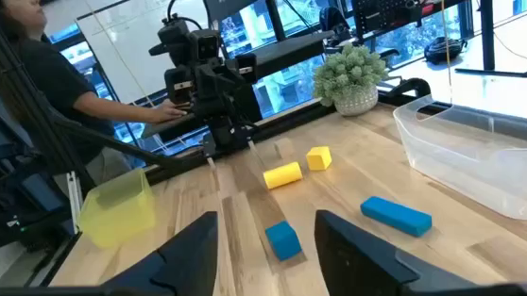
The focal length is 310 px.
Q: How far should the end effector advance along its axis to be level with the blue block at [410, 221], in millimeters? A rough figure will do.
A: 187
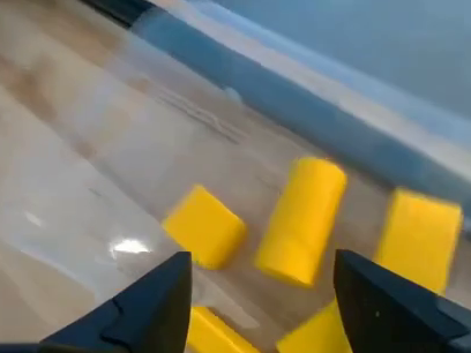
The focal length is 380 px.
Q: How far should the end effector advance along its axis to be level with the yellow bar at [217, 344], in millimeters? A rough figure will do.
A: 42
